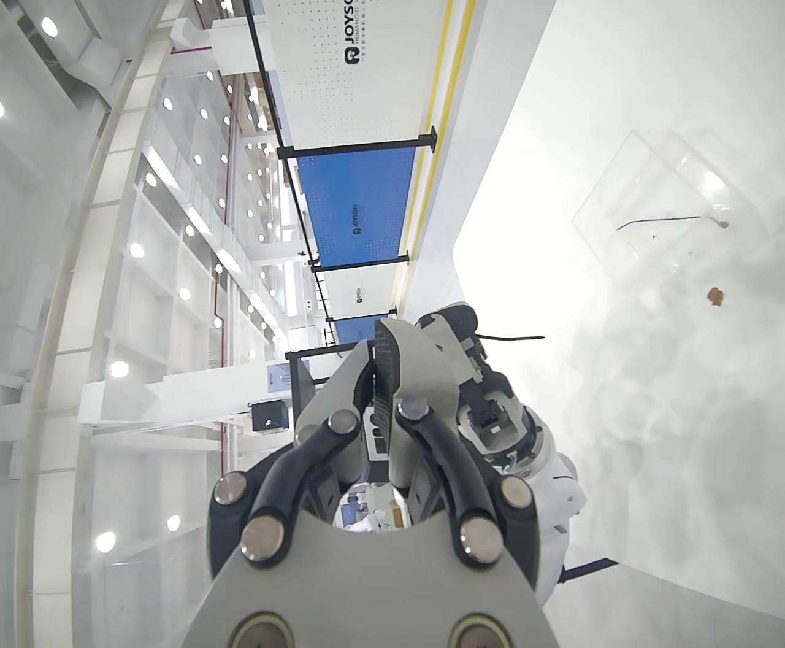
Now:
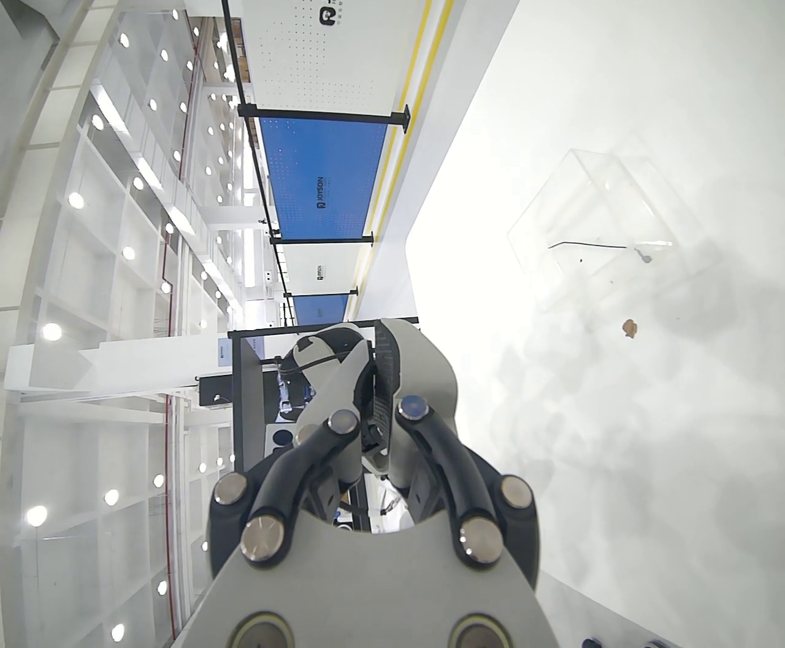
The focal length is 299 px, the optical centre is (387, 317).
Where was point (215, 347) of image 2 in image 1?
[265, 374]
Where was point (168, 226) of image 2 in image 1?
[217, 266]
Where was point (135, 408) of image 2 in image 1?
[194, 437]
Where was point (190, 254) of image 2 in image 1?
[238, 291]
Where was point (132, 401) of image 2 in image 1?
[191, 431]
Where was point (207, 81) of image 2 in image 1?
[243, 132]
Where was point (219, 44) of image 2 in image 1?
[251, 98]
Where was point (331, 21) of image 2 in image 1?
[356, 59]
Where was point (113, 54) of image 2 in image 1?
[159, 117]
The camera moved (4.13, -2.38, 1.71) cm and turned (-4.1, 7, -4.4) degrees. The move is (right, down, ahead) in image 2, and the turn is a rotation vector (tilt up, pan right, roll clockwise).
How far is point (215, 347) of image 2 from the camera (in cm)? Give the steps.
Match in image 1: (265, 374)
Lens distortion: small
With the camera's turn undone = (265, 374) rotated by (4.1, -7, 4.4) degrees = (218, 343)
Parallax in y = 343 − 347 = -4 px, too small to triangulate
Depth by eye ≈ 281.0 cm
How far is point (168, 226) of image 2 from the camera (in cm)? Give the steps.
Match in image 1: (217, 266)
Lens distortion: too large to triangulate
Depth by eye ≈ 403.2 cm
